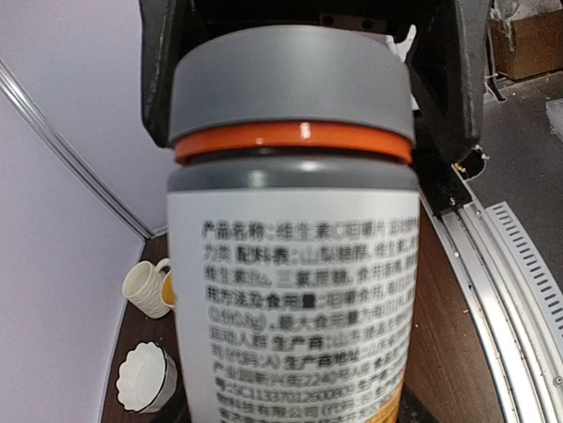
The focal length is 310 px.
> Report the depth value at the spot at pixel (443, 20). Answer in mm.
84mm.
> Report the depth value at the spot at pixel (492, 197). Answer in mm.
423mm.
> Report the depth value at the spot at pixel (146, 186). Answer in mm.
796mm.
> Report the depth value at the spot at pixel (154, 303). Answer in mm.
574mm.
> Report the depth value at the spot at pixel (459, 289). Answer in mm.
362mm.
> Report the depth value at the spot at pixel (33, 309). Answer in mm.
483mm.
